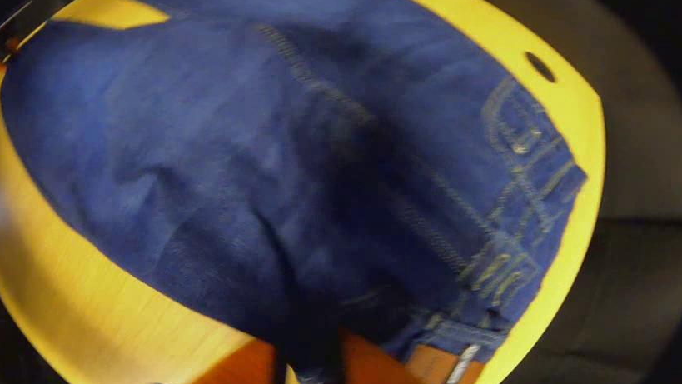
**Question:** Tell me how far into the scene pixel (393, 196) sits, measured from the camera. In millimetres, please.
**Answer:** Approximately 142 millimetres.

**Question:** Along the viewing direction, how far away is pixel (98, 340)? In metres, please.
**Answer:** Approximately 0.102 metres.

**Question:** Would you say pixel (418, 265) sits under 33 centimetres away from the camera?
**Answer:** Yes.

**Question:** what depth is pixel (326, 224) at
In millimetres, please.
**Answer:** Approximately 134 millimetres.

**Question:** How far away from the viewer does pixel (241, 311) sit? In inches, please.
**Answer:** Approximately 4.5 inches.

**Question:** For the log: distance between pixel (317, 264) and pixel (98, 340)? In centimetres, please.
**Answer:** Approximately 18.2 centimetres.

